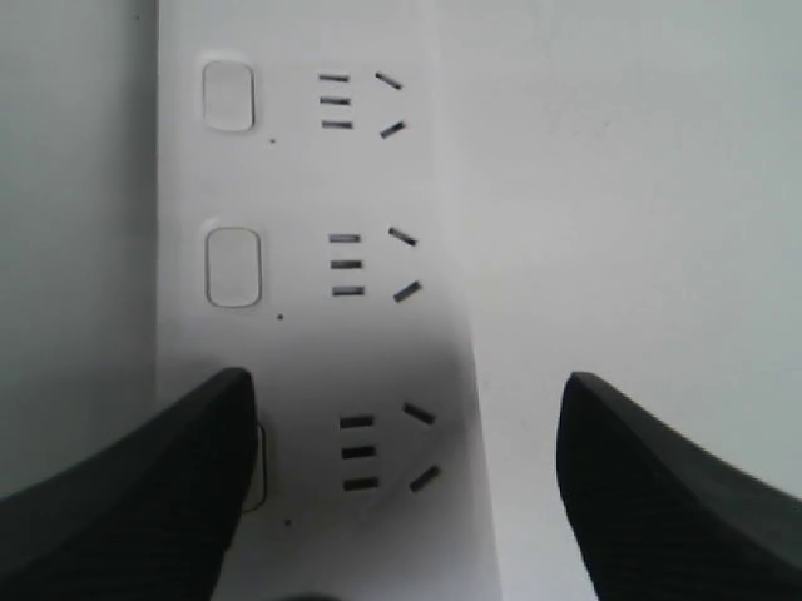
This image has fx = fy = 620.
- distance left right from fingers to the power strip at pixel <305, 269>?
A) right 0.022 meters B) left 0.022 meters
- B
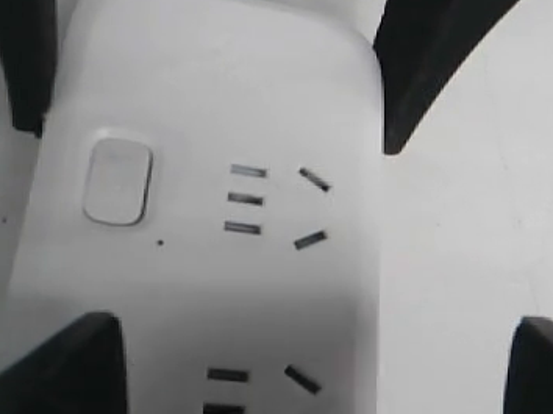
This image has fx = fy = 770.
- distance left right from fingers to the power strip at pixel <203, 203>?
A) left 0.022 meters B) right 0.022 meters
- A
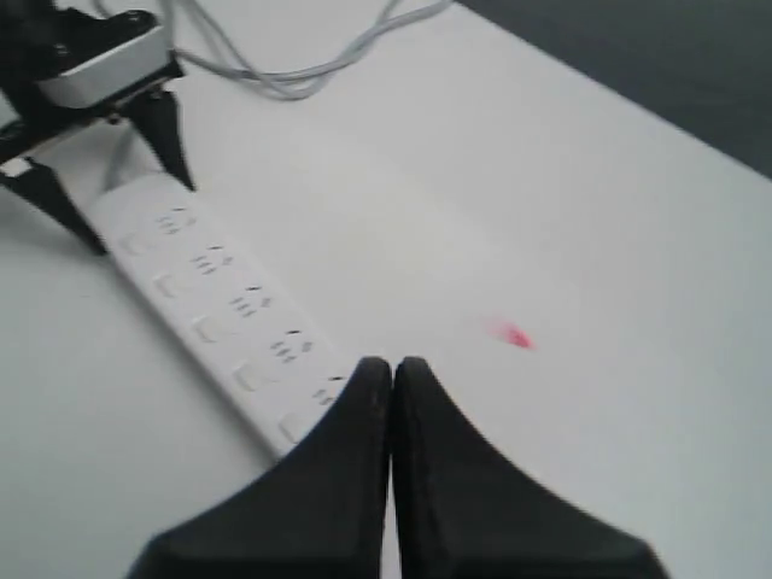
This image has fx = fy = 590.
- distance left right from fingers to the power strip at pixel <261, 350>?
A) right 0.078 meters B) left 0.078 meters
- B
